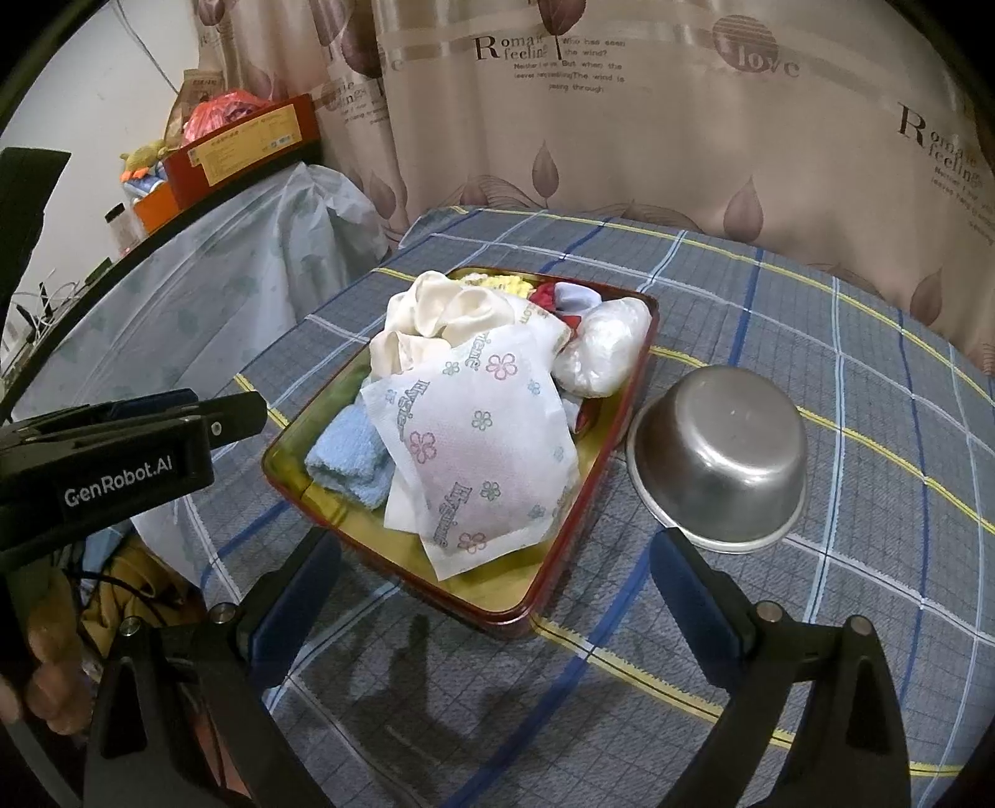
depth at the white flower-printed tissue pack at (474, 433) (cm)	16.2
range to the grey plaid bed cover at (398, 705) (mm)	137
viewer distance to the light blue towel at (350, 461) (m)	0.206
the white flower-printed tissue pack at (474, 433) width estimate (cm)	7.8
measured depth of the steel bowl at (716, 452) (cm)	16.8
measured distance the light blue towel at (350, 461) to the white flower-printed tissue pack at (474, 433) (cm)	8.7
